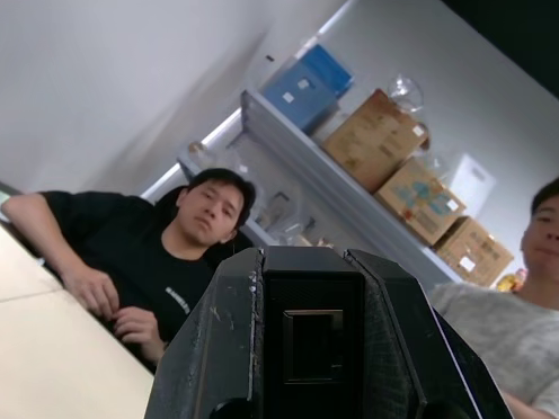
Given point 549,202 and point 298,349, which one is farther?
point 549,202

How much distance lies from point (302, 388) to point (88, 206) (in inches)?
42.47

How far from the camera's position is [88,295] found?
33.16 inches

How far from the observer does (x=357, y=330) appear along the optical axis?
7.7 cm

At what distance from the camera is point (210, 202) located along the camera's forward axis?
3.642ft

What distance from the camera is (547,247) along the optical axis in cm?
95.9

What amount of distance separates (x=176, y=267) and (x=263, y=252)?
3.377 ft

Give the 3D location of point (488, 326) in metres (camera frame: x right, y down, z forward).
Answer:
(0.452, 0.254, 0.962)

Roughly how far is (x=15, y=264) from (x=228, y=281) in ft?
2.041

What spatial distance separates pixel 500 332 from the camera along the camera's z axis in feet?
3.088

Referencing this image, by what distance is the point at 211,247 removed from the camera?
1194mm

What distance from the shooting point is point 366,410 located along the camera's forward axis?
74mm

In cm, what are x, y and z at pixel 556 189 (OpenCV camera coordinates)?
(60.8, -4.3, 99.6)

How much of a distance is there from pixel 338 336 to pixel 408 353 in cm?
1.8

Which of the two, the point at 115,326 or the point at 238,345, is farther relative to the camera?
the point at 115,326

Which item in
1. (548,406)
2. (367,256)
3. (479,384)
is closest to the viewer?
(479,384)

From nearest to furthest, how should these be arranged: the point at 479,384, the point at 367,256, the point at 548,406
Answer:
1. the point at 479,384
2. the point at 367,256
3. the point at 548,406

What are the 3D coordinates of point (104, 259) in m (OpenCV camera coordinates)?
(-0.401, 0.115, 0.994)

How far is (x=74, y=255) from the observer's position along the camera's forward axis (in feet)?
3.046

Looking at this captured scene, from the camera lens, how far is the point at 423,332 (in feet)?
0.210
